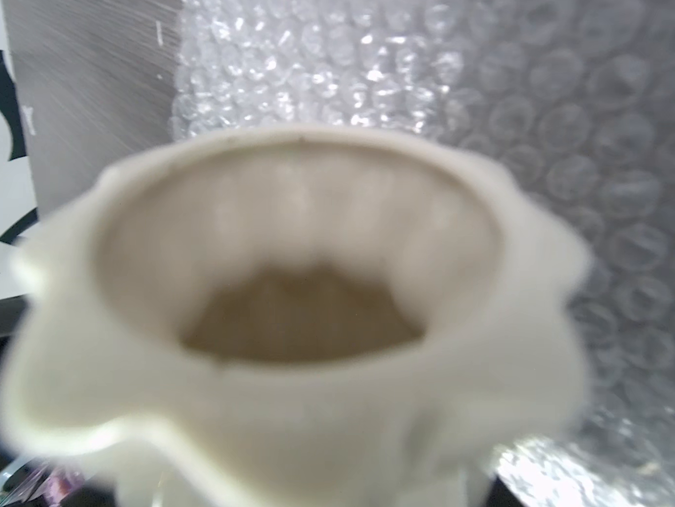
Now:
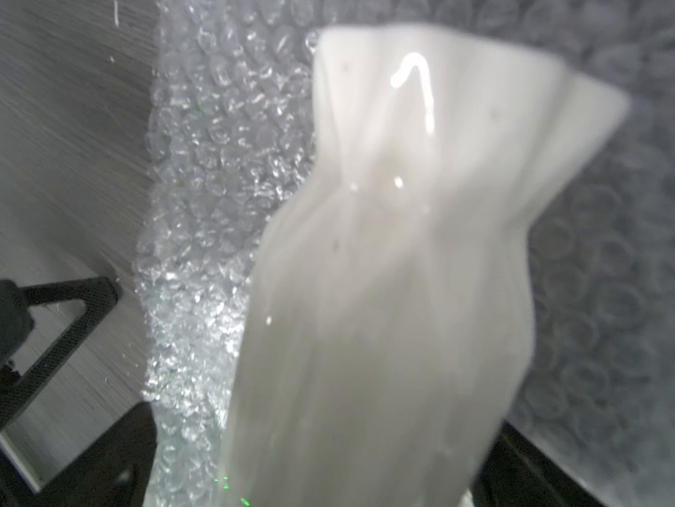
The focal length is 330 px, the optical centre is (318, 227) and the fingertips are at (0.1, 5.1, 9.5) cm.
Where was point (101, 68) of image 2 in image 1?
[151, 84]
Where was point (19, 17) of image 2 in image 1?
[87, 39]
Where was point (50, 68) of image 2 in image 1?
[114, 85]
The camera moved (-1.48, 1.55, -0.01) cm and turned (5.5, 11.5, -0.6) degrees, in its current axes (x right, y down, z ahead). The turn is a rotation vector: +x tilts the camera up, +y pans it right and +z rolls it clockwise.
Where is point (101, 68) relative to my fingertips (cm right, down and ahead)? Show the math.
Match in image 1: (151, 84)
Lens distortion: small
Corrected for the turn = (151, 84) rotated by (-5.5, -11.5, 0.6) degrees = (68, 102)
Shift in y = 102 - 68 = 34 px
Pixels from centre = 102 - 227 = -125 px
Depth = (focal length × move down - pixels from centre × move ahead) / shift = (330 × 1.55 - (-125) × (-0.01)) / 34 = (511.5 - 1.25) / 34 = 510.25 / 34 = 15.0 cm
Right of the camera ≈ -9.9 cm
Down from the camera ≈ -6.7 cm
From the fingertips = (right, down, depth) - fingertips = (-9.9, -6.7, 15.0) - (0.1, 5.1, 9.5) = (-10.0, -11.8, 5.5) cm
If I closed now, would that point be between the fingertips? no
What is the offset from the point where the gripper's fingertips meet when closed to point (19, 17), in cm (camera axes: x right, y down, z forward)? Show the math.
Match in image 1: (87, 39)
Lens distortion: small
Corrected for the turn = (87, 39) rotated by (-5.5, -11.5, 0.6) degrees = (-10, 47)
Shift in y = 47 - 17 = 30 px
Pixels from centre = 47 - 227 = -180 px
Depth = (focal length × move down - pixels from centre × move ahead) / shift = (330 × 1.55 - (-180) × (-0.01)) / 30 = (511.5 - 1.8) / 30 = 509.7 / 30 = 17.0 cm
Right of the camera ≈ -15.5 cm
Down from the camera ≈ -10.1 cm
From the fingertips = (right, down, depth) - fingertips = (-15.5, -10.1, 17.0) - (0.1, 5.1, 9.5) = (-15.6, -15.2, 7.5) cm
If I closed now, would that point be between the fingertips? no
